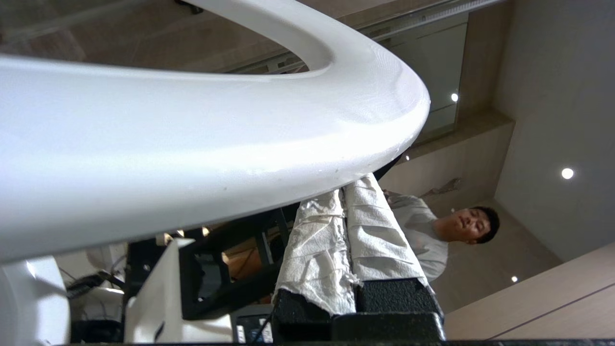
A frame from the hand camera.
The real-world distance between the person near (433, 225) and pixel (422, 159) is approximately 0.66m.
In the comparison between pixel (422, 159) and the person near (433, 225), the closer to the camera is the person near (433, 225).
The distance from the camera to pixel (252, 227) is 0.37m.
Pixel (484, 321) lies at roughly 1.09m from the camera.
